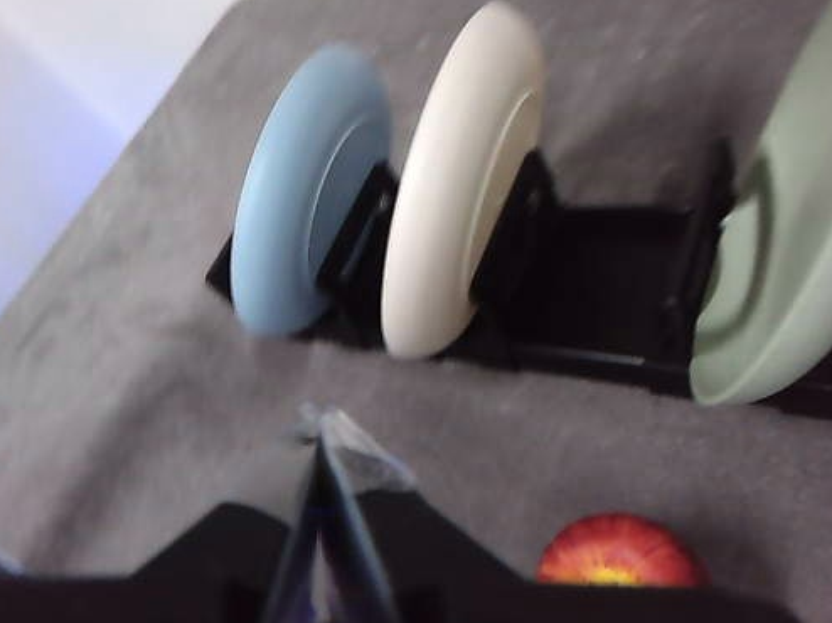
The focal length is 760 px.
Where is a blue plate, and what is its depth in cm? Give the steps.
Pixel: (325, 135)
Edges: (249, 331), (360, 54)
Apparent size = sqrt((360 - 249)**2 + (331 - 54)**2) = 298 px
Actual size ~ 18.3 cm
Distance = focal length * actual size / apparent size = 760 * 18.3 / 298 = 46.7 cm
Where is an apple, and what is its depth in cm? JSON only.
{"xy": [608, 548], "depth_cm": 30.4}
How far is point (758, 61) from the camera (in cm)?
49.1
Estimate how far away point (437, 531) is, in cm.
9.0
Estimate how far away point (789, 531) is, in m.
0.330
